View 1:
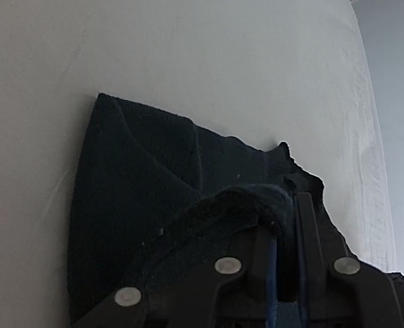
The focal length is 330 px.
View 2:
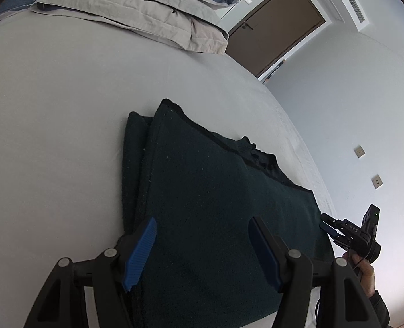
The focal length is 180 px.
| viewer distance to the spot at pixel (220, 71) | 60.1 cm. |
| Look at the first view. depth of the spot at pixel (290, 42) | 46.5 cm. |
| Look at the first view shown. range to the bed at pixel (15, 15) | 14.5 cm. |
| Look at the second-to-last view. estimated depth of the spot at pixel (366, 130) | 78.9 cm. |
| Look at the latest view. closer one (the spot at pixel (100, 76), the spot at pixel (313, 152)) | The spot at pixel (100, 76). |
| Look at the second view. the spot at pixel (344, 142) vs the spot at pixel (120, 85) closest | The spot at pixel (120, 85). |
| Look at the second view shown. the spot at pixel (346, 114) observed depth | 122.3 cm. |
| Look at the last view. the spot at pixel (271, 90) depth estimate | 225.6 cm. |
